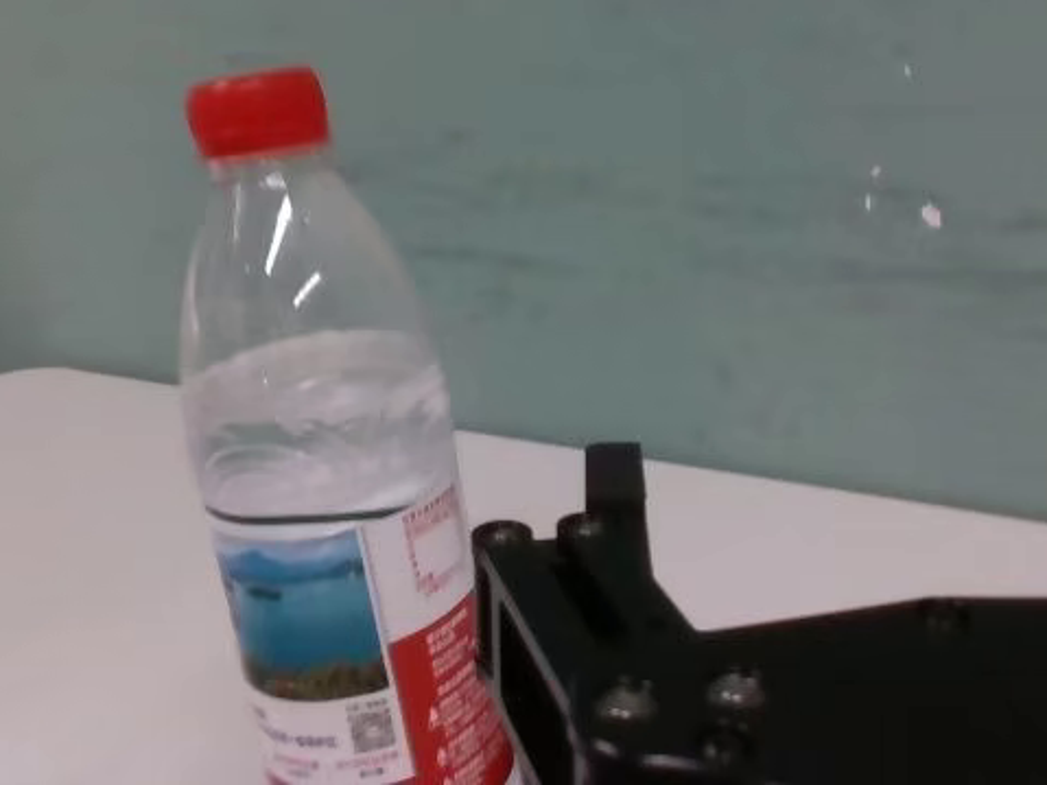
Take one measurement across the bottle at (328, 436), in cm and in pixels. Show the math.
Physical size ≈ 6.1 cm
Edges: (193, 461), (447, 415)
Size in pixels = sqrt((447 - 193)^2 + (461 - 415)^2) = 258 px
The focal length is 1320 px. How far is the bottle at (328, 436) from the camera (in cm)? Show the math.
Distance = focal length * physical size / size in pixels = 1320 * 6.1 / 258 = 31.2 cm
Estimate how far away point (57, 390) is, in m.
0.916
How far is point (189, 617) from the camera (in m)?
0.546
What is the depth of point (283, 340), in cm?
30.3
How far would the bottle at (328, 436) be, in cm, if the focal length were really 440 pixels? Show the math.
Distance = focal length * physical size / size in pixels = 440 * 6.1 / 258 = 10.4 cm
